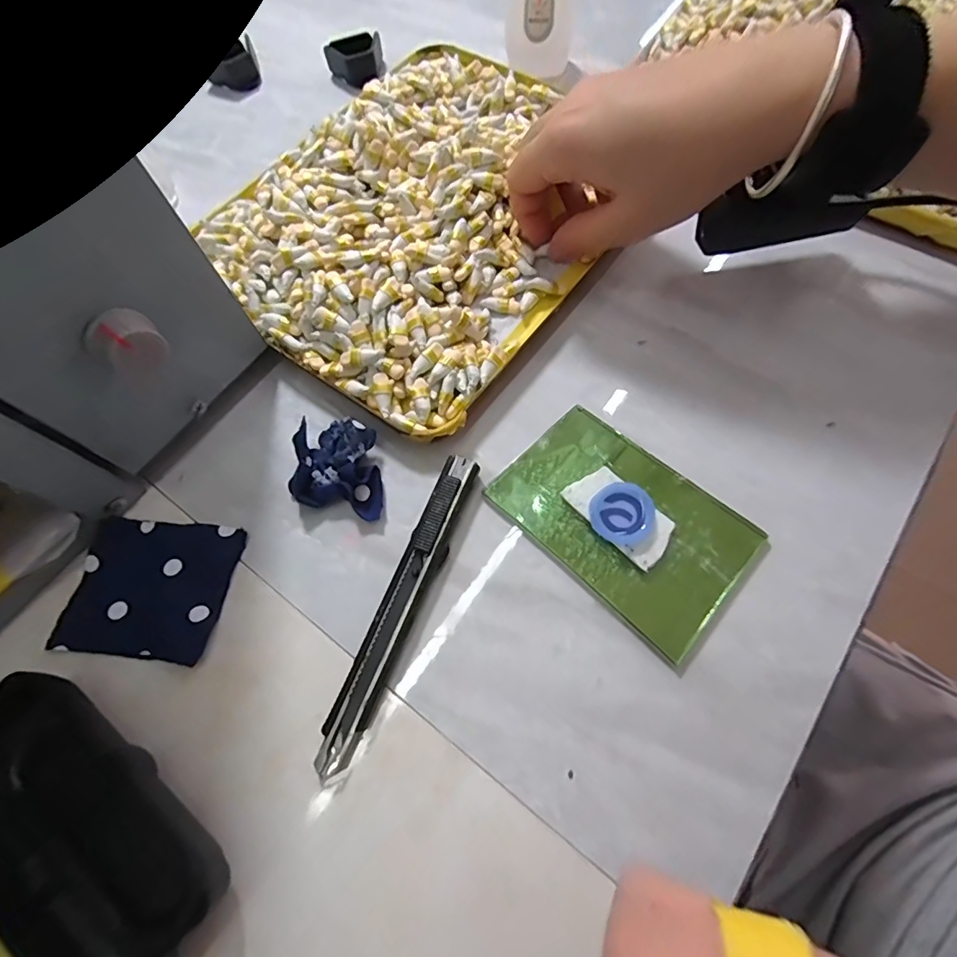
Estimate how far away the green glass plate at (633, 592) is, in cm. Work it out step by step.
Edge pixels: (538, 438), (725, 603)
True size parallel to the image plane ~ 10.9 cm
Size in pixels = sqrt((725 - 538)**2 + (603 - 438)**2) = 249 px
Focal length ~ 490 px
Distance = focal length * true size / size in pixels = 490 * 10.9 / 249 = 21.4 cm
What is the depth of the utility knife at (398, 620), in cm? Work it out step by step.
Edge pixels: (470, 460), (321, 781)
True size parallel to the image plane ~ 14.8 cm
Size in pixels = sqrt((470 - 321)**2 + (781 - 460)**2) = 354 px
Distance = focal length * true size / size in pixels = 490 * 14.8 / 354 = 20.5 cm
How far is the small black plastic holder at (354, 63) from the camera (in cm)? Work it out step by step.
Edge pixels: (328, 68), (383, 53)
True size parallel to the image plane ~ 4.0 cm
Size in pixels = sqrt((383 - 328)**2 + (68 - 53)**2) = 57 px
Distance = focal length * true size / size in pixels = 490 * 4.0 / 57 = 34.4 cm
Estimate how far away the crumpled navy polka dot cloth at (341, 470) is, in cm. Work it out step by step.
Edge pixels: (356, 420), (357, 515)
True size parallel to the image plane ~ 4.4 cm
Size in pixels = sqrt((357 - 356)**2 + (515 - 420)**2) = 95 px
Distance = focal length * true size / size in pixels = 490 * 4.4 / 95 = 22.7 cm
